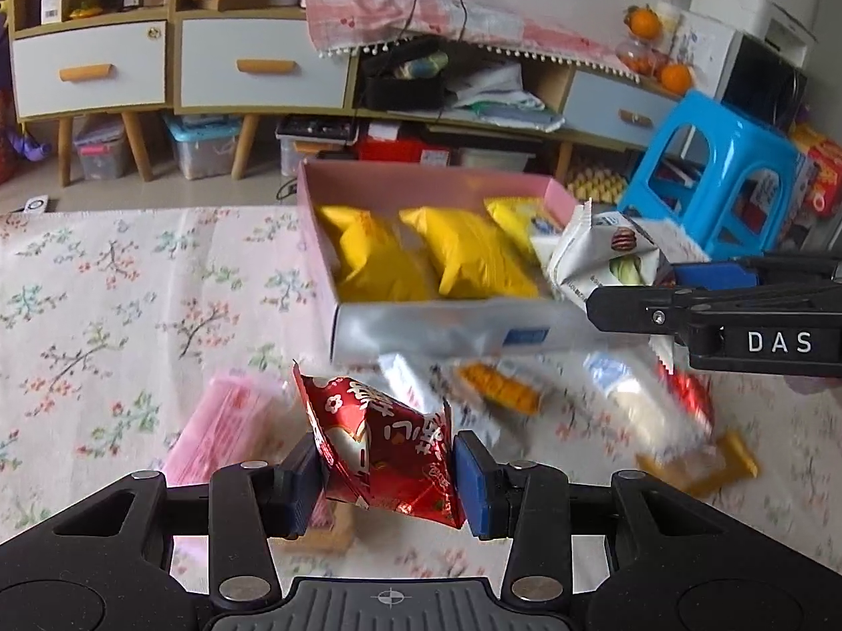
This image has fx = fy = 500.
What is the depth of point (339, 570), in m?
0.204
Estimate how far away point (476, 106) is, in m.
1.067
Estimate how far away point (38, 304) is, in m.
0.289
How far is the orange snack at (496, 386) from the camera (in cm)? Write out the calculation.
Physical size ≈ 4.9 cm
Opposite edges: (459, 367), (538, 409)
Size in the image = √((538 − 459)² + (409 − 367)²) = 89 px
Distance from the camera = focal length × physical size / size in the image = 500 × 4.9 / 89 = 27.5 cm
